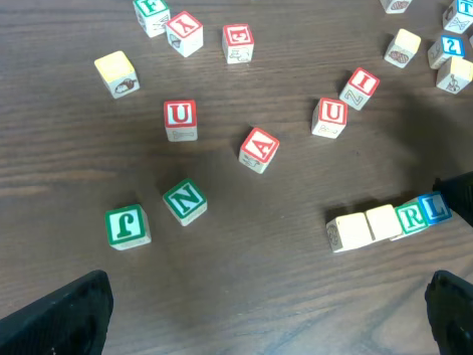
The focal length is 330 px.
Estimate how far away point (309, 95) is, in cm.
38.7
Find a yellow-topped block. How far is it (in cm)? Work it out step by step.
Pixel: (113, 64)
Endpoints: (99, 72), (128, 60)
Apparent size = sqrt((128 - 99)^2 + (72 - 60)^2) = 31 px
True size: about 3.0 cm
Depth = focal length * true size / apparent size = 330 * 3.0 / 31 = 31.9 cm
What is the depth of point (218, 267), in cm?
30.0
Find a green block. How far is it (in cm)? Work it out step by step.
Pixel: (185, 198)
Endpoints: (172, 212), (200, 191)
Apparent size = sqrt((200 - 172)^2 + (212 - 191)^2) = 35 px
True size: about 3.0 cm
Depth = focal length * true size / apparent size = 330 * 3.0 / 35 = 28.3 cm
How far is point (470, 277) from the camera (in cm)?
34.0
